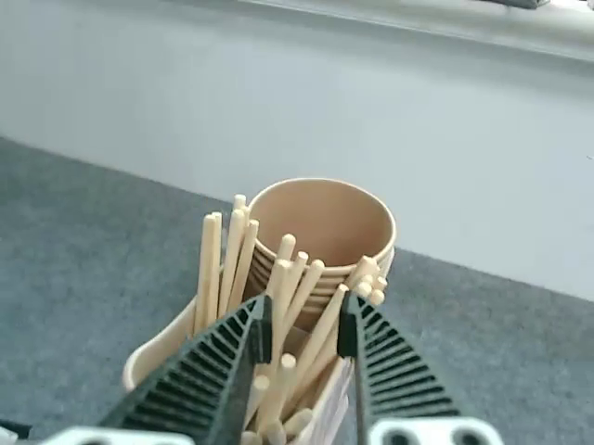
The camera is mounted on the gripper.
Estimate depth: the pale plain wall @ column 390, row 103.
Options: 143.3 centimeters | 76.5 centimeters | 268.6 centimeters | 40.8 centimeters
40.8 centimeters
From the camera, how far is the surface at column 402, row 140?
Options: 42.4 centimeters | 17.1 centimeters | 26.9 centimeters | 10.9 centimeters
42.4 centimeters
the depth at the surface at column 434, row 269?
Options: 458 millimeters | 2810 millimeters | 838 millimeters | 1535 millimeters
458 millimeters
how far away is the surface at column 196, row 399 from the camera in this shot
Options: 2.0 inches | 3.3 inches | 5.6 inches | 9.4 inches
3.3 inches
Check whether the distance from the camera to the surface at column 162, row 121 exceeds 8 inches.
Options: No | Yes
Yes
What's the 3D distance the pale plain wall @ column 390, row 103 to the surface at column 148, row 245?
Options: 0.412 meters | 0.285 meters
0.285 meters
